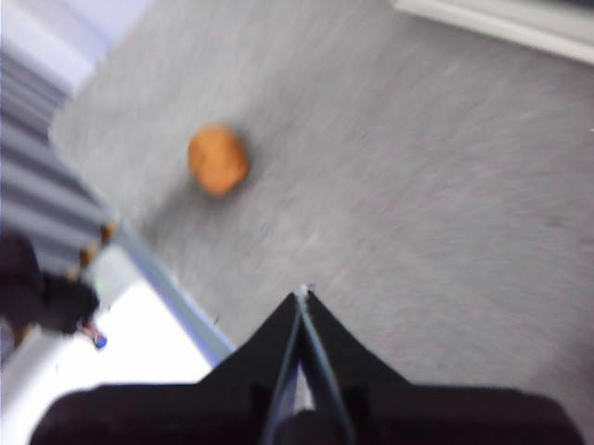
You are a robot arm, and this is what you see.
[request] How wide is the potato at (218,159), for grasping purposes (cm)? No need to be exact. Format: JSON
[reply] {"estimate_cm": 7}
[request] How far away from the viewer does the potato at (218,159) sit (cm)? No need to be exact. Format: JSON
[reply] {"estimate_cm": 46}
